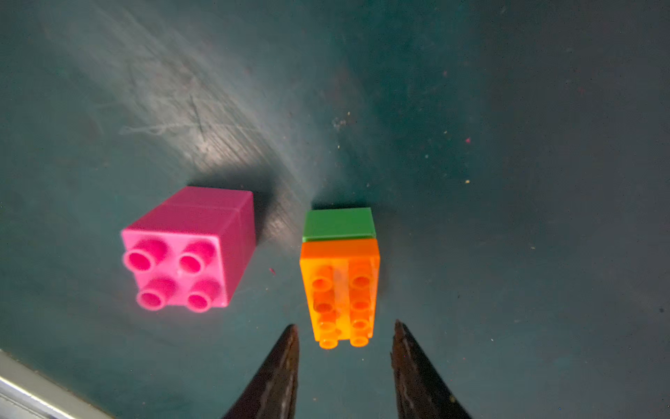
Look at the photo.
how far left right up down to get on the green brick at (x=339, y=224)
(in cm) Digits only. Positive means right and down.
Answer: 0.1, -3.1
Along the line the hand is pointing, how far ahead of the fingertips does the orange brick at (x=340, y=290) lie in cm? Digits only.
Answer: 1.5
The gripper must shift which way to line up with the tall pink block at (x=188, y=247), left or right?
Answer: left
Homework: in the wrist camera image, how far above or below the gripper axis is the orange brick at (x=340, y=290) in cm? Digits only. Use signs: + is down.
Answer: -1.1
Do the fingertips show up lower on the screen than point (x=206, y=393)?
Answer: no
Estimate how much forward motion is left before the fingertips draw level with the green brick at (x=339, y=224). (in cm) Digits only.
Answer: 3.3
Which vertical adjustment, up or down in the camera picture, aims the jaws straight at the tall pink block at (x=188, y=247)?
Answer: up
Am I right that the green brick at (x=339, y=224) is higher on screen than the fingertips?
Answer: yes
